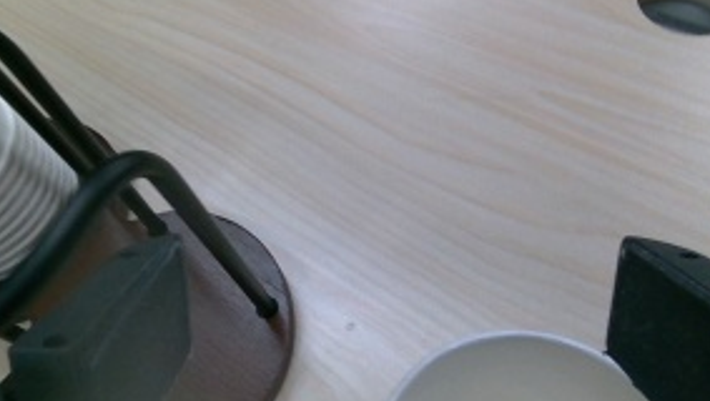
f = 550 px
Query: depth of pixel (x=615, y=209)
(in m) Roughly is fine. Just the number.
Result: 0.22
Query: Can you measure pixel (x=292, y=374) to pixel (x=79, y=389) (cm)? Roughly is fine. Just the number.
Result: 15
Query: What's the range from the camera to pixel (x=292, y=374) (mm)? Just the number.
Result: 205
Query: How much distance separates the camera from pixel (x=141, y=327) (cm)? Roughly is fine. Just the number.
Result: 8
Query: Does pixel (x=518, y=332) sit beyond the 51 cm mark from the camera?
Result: Nope
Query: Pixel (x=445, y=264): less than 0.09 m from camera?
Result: Nope
